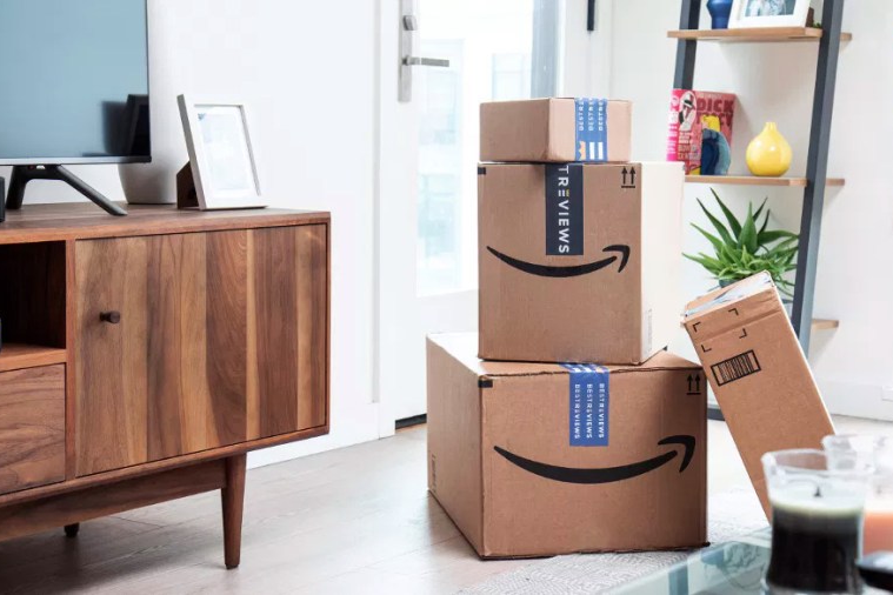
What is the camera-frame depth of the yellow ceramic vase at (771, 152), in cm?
377.5
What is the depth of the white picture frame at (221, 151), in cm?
244.1
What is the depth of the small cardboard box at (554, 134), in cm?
243.4
